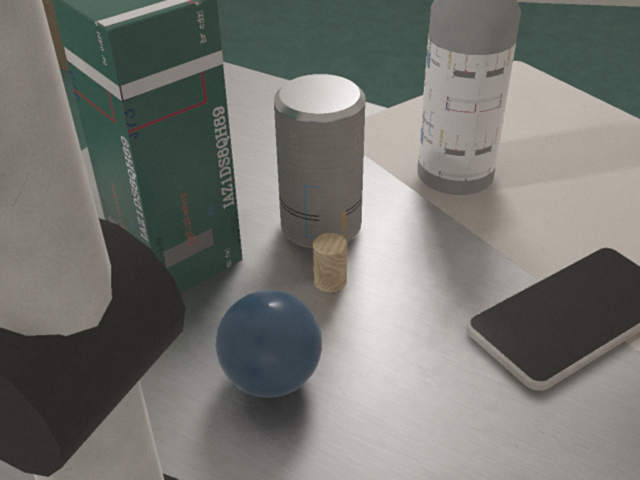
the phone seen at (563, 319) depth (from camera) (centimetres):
52.3
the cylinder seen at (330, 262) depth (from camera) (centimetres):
54.0
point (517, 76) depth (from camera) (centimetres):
81.8
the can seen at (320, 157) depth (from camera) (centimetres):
53.8
